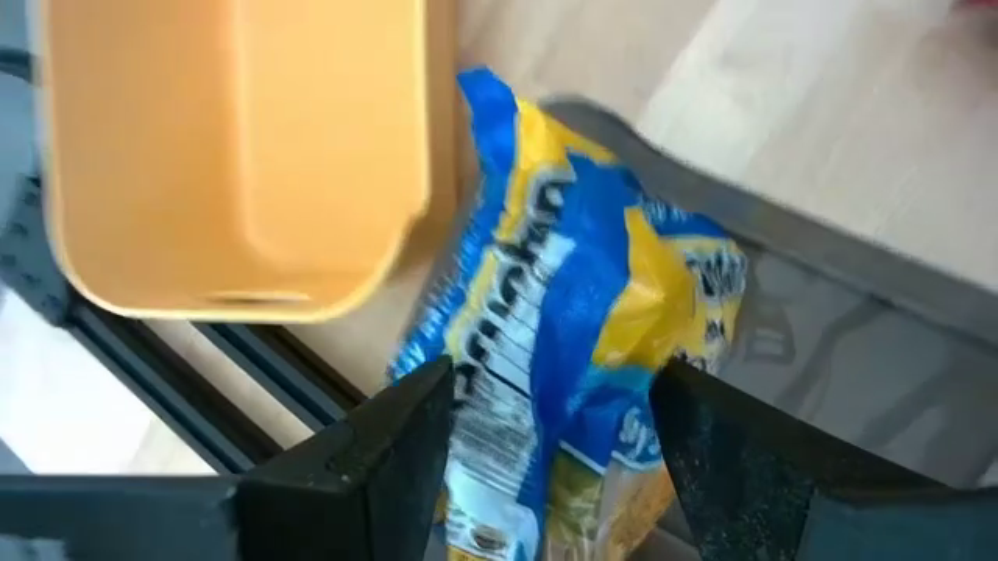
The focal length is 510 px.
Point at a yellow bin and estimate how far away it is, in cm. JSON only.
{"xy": [251, 114], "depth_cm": 25.2}
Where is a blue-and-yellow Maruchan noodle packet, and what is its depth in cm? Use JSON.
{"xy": [590, 287], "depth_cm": 9.8}
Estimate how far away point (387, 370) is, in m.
0.24
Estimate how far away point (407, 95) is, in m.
0.23
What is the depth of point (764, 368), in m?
0.19
